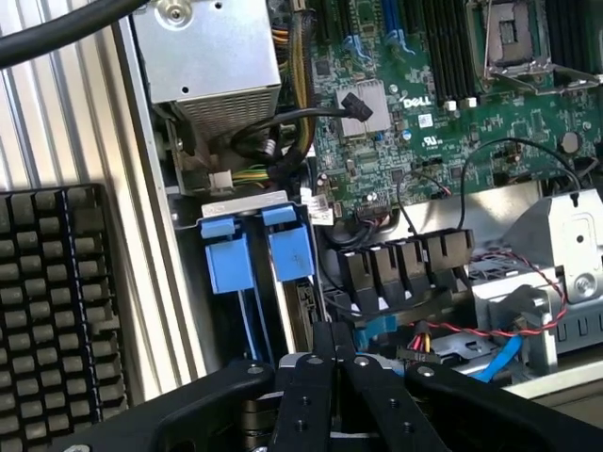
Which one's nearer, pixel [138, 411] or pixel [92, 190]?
pixel [138, 411]

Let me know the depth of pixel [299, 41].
9.5 inches

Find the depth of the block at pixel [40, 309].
11.6 inches

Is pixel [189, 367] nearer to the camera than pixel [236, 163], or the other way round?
pixel [189, 367]

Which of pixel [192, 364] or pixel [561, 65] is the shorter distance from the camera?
pixel [192, 364]

